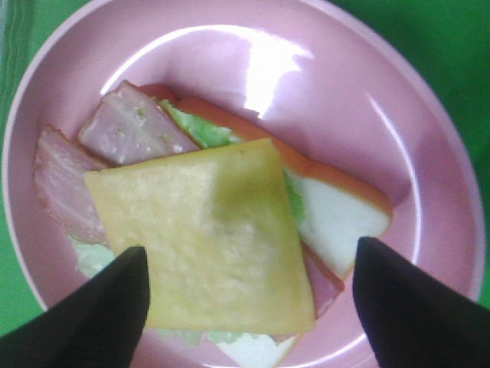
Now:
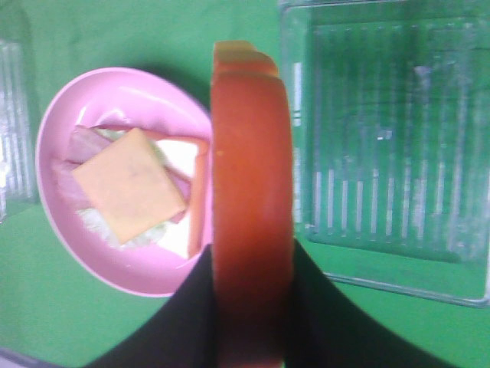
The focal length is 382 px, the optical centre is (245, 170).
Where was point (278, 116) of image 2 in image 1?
moved
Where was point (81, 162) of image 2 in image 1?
[111, 163]
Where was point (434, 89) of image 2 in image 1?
out of view
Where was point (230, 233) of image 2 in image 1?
out of view
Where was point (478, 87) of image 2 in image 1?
out of view
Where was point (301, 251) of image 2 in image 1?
on the gripper
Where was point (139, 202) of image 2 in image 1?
[218, 284]
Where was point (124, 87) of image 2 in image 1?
[251, 30]
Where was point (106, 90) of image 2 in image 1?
[205, 22]
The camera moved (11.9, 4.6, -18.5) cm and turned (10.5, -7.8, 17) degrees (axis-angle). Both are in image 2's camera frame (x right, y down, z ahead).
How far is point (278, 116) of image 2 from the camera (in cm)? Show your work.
In image 1: it moved, so can't triangulate
Depth by eye ≈ 8.3 cm
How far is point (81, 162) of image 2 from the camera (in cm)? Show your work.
In image 1: (111, 163)
Lens distortion: small
Without the rotation = (111, 163) rotated by (-10.5, 7.8, -17) degrees = (178, 263)
Parallax in y = 263 - 162 = 101 px
Pixels from centre = 263 - 170 = 93 px
Depth = (focal length × move down - pixels from centre × move ahead) / parallax = (382 × 4.6 - 93 × (-18.5)) / 101 = (1757.2 - (-1720.5)) / 101 = 3477.7 / 101 = 34.4 cm
